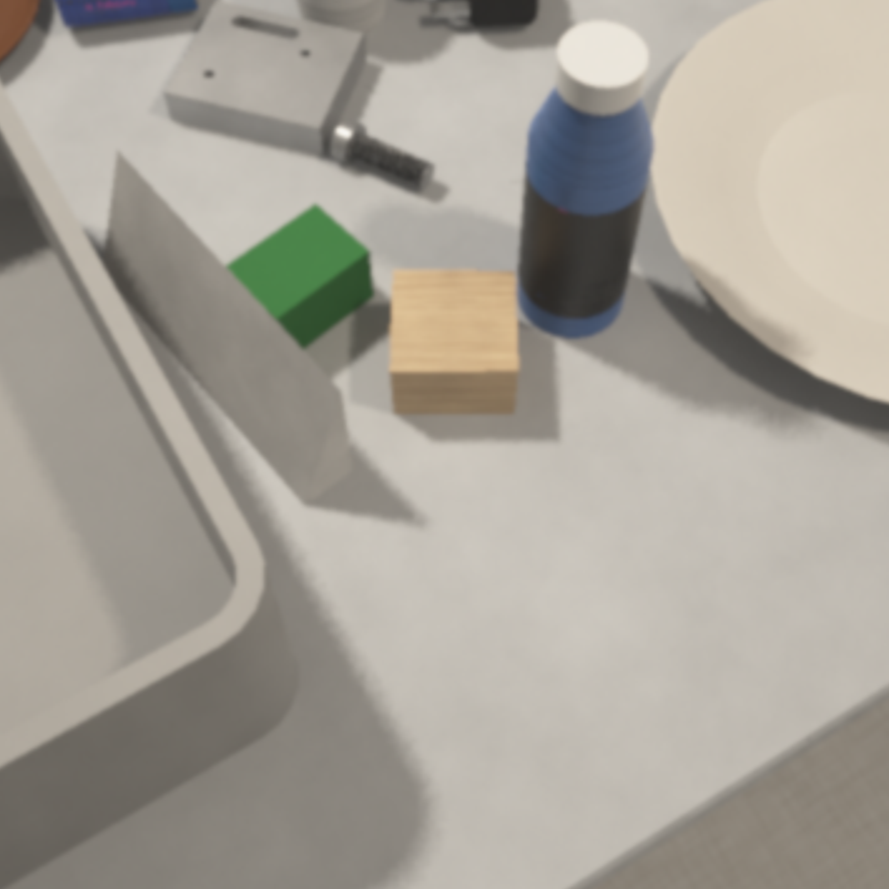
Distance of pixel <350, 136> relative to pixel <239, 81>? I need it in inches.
2.3
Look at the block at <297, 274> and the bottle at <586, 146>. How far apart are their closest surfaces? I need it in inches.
2.3
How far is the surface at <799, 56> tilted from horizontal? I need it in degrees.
25
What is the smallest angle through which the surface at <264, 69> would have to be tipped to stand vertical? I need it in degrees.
90
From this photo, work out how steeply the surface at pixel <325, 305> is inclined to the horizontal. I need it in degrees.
90
